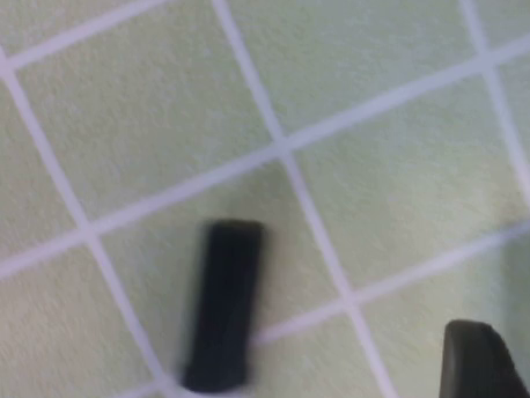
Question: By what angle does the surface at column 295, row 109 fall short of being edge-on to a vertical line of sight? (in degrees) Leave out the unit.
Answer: 90

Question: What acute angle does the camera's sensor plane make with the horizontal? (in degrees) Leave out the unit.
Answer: 9

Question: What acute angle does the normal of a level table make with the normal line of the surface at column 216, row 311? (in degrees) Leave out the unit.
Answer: 11

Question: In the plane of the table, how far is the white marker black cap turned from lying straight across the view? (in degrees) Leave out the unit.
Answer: 85

